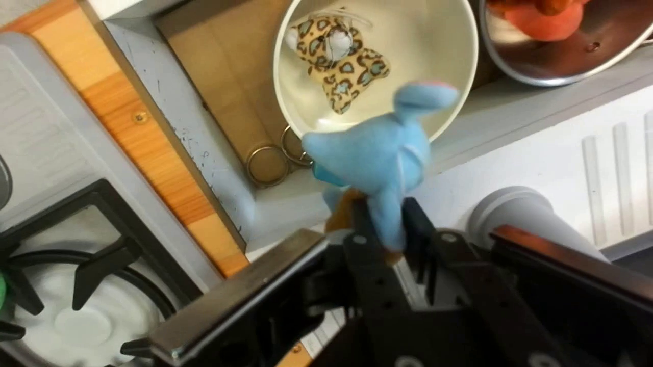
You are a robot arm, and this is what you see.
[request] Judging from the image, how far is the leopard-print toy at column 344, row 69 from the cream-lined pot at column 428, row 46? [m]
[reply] Close to 0.06 m.
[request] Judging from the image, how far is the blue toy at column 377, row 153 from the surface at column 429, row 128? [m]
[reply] Close to 0.12 m.
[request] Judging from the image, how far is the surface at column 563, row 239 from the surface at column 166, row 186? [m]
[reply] Close to 0.21 m.
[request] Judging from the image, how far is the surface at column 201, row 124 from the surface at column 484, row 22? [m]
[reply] Close to 0.19 m.
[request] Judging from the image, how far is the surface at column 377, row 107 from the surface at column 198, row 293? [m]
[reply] Close to 0.18 m.
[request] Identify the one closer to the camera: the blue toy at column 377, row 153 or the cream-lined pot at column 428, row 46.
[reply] The blue toy is in front.
